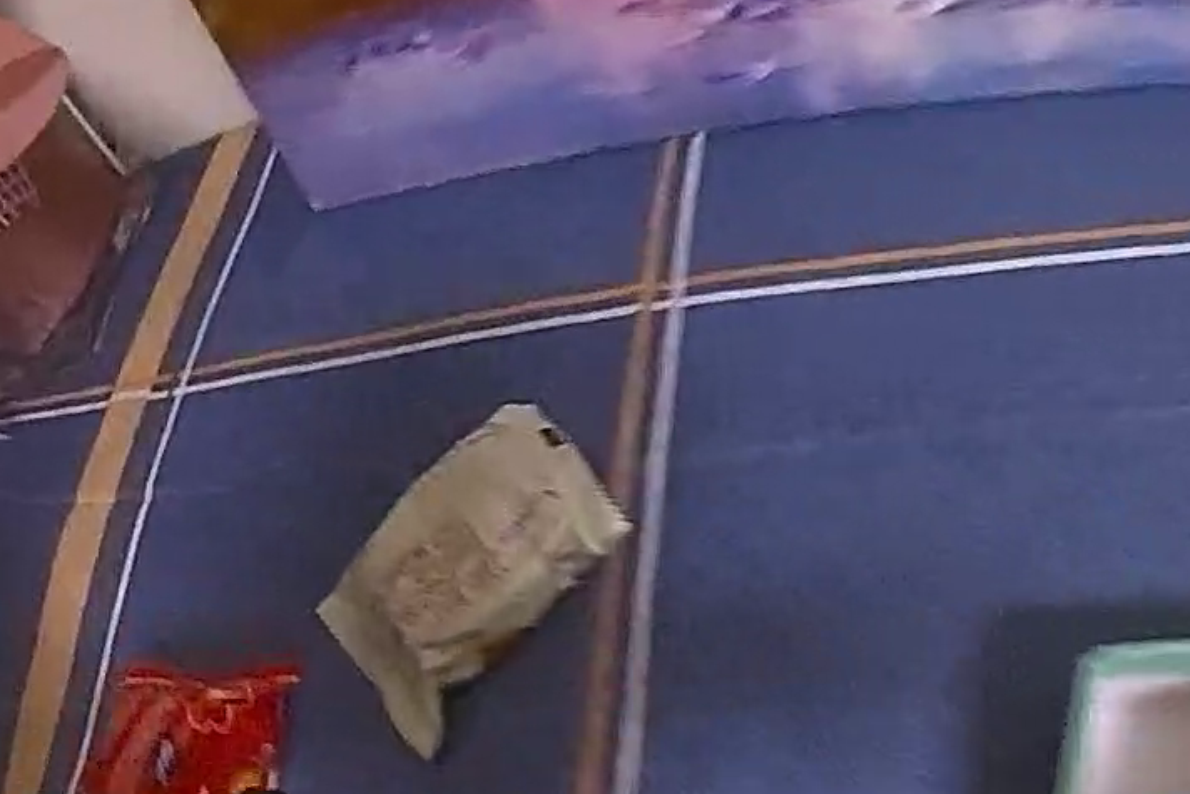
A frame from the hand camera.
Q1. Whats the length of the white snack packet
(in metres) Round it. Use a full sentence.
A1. Tip to tip, the white snack packet measures about 0.09 metres.

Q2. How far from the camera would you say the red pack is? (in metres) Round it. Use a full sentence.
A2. Seen from the camera, the red pack lies at a depth of 0.23 metres.

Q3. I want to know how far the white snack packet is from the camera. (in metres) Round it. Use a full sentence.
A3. From the lens, the white snack packet is about 0.26 metres away.

